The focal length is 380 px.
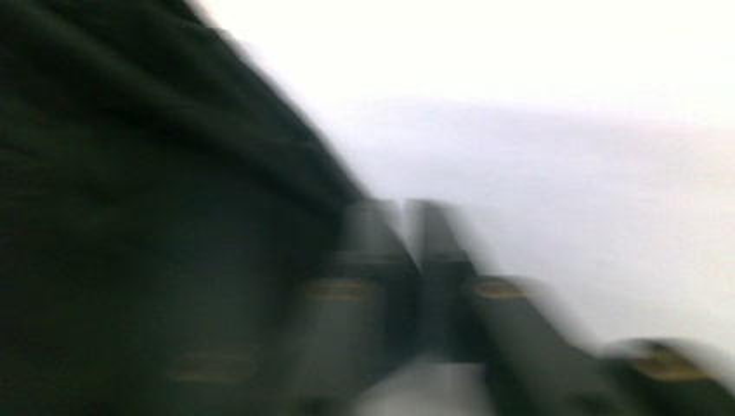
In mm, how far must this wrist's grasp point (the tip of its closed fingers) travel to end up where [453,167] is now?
46

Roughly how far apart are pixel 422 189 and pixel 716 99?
11.8 cm

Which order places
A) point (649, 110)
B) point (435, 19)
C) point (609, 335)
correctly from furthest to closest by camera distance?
point (435, 19) > point (649, 110) > point (609, 335)

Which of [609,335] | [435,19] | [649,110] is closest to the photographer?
[609,335]

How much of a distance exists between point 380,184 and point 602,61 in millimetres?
110

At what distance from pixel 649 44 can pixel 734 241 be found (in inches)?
3.53

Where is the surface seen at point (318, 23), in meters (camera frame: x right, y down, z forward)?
(-0.025, -0.096, 0.195)

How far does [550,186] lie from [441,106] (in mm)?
55

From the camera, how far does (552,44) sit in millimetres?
165

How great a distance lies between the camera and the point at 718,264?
114 mm

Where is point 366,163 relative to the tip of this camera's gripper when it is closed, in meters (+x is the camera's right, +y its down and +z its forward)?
(-0.009, -0.023, 0.034)

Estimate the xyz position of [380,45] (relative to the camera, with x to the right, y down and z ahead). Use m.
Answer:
(0.007, -0.078, 0.181)

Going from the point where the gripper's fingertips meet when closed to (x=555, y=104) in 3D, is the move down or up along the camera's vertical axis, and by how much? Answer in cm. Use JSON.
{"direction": "up", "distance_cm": 4.7}

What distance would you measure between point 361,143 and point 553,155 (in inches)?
2.88

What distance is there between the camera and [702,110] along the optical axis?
0.140 meters

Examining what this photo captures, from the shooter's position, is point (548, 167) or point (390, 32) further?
point (390, 32)

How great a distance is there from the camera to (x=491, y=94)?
15.7 cm

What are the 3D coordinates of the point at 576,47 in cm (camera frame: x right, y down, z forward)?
(9.1, -7.0, 16.3)

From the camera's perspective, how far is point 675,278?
0.373ft

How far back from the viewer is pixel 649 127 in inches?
5.49

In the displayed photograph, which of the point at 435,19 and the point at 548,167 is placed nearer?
the point at 548,167

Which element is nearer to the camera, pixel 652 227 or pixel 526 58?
pixel 652 227

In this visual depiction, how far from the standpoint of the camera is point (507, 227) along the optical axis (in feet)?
0.417

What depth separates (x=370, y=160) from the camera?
5.77 inches

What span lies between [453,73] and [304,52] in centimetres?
7.4

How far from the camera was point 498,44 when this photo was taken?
0.170 meters
